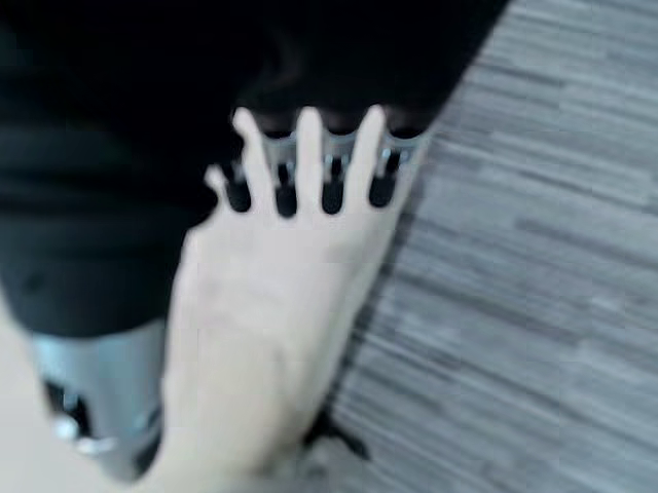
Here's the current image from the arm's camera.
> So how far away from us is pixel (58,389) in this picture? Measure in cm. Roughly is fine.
8 centimeters.
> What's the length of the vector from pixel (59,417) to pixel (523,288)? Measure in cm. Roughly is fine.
68 centimeters.
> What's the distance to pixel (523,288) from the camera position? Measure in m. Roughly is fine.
0.60 meters.
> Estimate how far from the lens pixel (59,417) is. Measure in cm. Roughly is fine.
8 centimeters.
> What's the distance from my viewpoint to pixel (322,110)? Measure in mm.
94 millimeters.
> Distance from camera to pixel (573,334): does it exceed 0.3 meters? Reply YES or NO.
YES.
